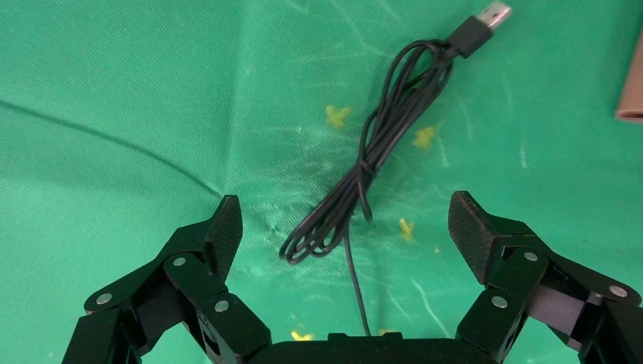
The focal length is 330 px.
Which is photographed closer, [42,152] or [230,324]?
[230,324]

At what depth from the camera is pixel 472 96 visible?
0.656ft

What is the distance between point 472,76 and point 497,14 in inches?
1.35

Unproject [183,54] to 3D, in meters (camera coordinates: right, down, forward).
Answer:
(-0.073, -0.068, 0.172)

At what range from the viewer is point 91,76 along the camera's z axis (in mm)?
167

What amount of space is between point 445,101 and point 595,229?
15.3cm

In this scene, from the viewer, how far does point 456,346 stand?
67mm

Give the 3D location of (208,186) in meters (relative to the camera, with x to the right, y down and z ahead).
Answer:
(-0.065, 0.000, 0.188)

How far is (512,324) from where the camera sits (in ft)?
0.242

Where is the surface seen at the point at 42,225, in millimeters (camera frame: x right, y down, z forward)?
(-152, 22, 178)

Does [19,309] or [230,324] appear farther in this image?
[19,309]

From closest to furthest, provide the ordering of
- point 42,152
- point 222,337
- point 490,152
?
point 222,337, point 42,152, point 490,152

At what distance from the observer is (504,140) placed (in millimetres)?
210

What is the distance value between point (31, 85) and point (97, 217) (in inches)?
2.87

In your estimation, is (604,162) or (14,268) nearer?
(14,268)

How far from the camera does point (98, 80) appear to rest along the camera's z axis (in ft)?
0.551

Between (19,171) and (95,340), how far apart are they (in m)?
0.151

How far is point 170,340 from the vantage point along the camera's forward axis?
8.07 inches

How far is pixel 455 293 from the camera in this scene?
0.757 ft

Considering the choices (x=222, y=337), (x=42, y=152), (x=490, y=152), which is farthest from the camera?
(x=490, y=152)

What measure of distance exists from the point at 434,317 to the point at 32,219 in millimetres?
253

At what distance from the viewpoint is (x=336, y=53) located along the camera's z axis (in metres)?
0.183

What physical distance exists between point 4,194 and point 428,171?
9.25 inches
